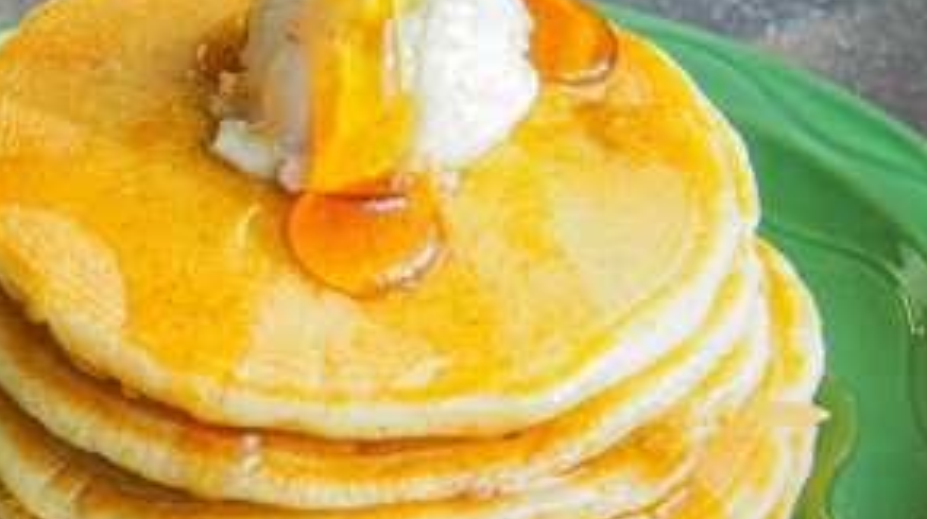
Tell me the actual length of the syrup droplet at x=364, y=237.
a: 0.9 inches
b: 1.7 inches
a
The scoop of butter at x=377, y=58 to the top pancake at x=218, y=253, how far?
a: 1.5 inches
b: 2.6 inches
c: 0.9 inches
a
What's the camera depth reading for the syrup drizzle at x=371, y=68?
a: 13.3 inches
b: 20.7 inches
c: 50.8 inches
d: 32.5 inches
b
